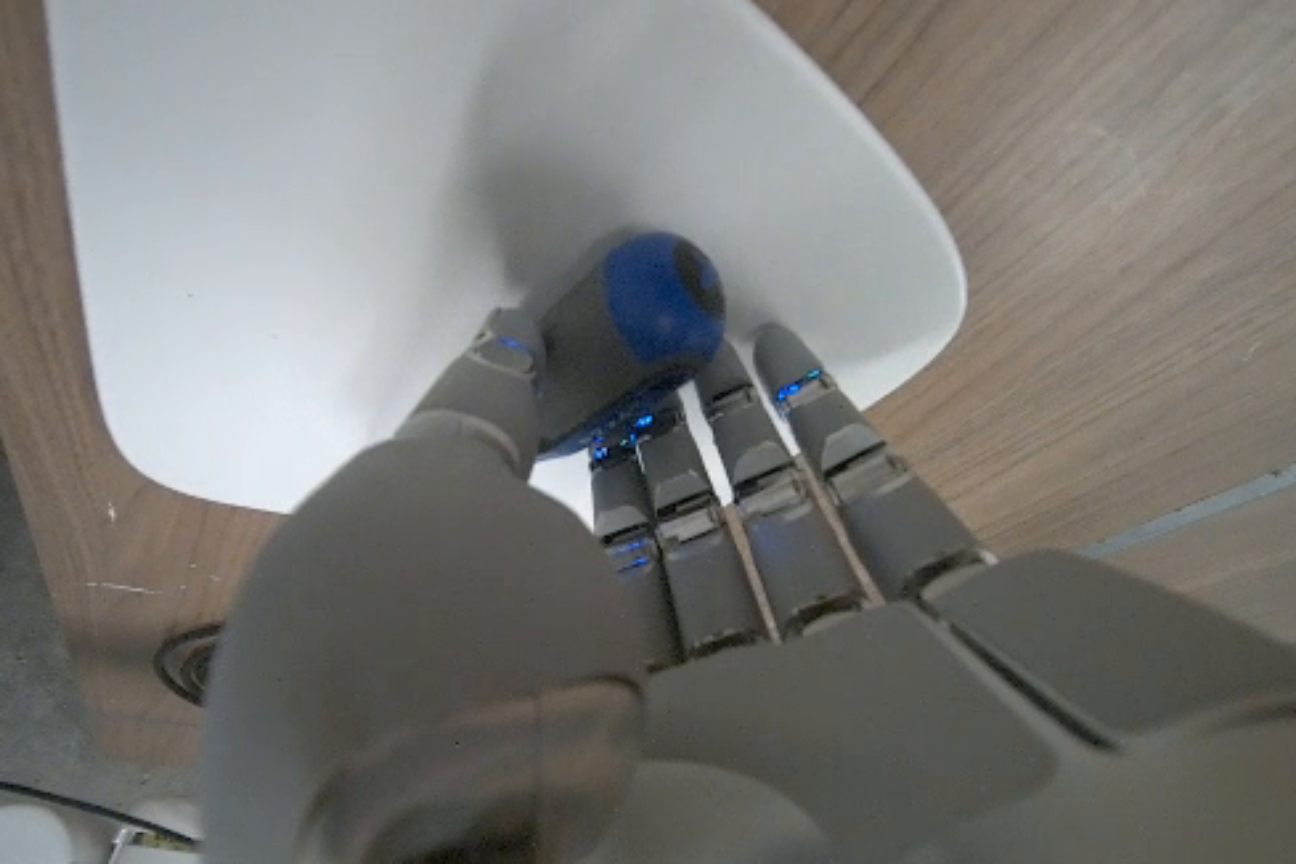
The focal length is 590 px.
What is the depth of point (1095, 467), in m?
0.245
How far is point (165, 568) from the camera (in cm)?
31.0
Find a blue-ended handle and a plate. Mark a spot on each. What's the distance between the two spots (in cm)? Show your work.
Blue-ended handle: at (650, 300), depth ≈ 12.8 cm
Plate: at (351, 208), depth ≈ 14.5 cm
Offset in the image plane ≈ 7.7 cm
Depth offset = 14.5 − 12.8 = 1.7 cm
Distance = √(offset in the image plane² + depth offset²) = √(7.7² + 1.7²) = 7.9 cm
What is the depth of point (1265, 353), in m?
0.195
